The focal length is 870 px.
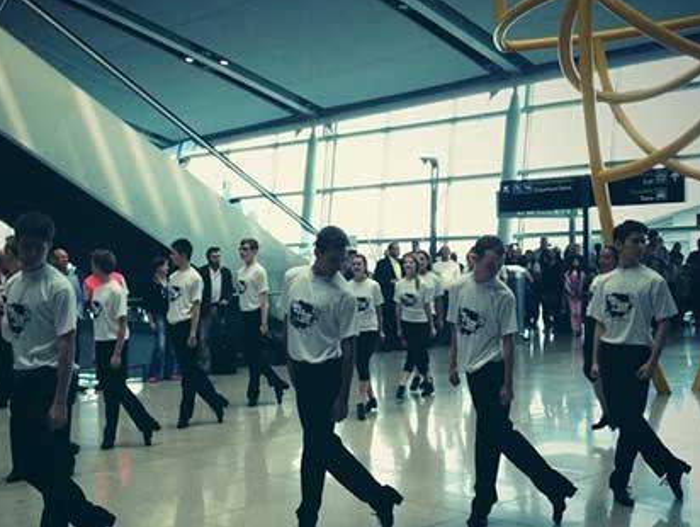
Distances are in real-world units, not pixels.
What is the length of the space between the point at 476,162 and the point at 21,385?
24.8 m

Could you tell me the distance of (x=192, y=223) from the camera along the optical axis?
1291 centimetres

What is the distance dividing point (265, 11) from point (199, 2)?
1.87 meters

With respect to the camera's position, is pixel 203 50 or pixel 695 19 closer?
pixel 695 19

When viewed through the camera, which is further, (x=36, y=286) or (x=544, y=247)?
(x=544, y=247)

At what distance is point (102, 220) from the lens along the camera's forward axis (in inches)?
459

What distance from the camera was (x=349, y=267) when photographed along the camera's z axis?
10740 millimetres

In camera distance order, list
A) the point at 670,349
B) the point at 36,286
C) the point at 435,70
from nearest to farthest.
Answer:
the point at 36,286
the point at 670,349
the point at 435,70

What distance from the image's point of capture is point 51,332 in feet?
14.6

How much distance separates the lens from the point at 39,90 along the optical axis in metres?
10.4

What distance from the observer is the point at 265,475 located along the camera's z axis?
6.77 m

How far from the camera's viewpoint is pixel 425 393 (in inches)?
451

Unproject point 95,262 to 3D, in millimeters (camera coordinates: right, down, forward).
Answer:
(-2352, -8, 7924)

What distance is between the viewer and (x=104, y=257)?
7923 mm

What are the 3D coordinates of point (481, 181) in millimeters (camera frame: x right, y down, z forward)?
(4167, -2598, 27998)

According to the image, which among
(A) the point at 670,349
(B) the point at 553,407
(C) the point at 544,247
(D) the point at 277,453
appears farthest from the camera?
(C) the point at 544,247

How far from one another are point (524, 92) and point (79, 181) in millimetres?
19930

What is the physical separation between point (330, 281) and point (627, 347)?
7.33ft

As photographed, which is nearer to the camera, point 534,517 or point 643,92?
point 534,517

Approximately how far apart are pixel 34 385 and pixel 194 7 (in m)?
22.3

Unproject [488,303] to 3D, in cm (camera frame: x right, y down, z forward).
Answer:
(85, 25, 537)

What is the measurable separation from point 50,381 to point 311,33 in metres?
23.2

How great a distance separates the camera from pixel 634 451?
5.85 metres
